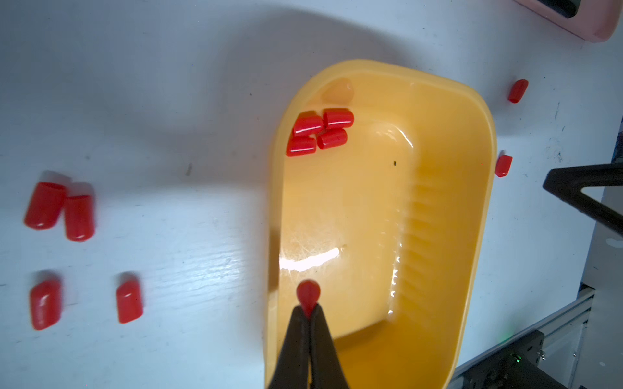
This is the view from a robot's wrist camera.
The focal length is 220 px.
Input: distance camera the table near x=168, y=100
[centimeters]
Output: Approximately 13.1cm.
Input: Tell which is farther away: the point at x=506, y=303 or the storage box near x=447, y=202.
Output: The point at x=506, y=303.
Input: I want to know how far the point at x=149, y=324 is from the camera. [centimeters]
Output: Approximately 14.9cm.
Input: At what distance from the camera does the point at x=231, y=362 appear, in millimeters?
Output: Approximately 176mm.
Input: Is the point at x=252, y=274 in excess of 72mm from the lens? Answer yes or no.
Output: Yes.
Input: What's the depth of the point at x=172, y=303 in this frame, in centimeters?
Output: Approximately 15.2cm.
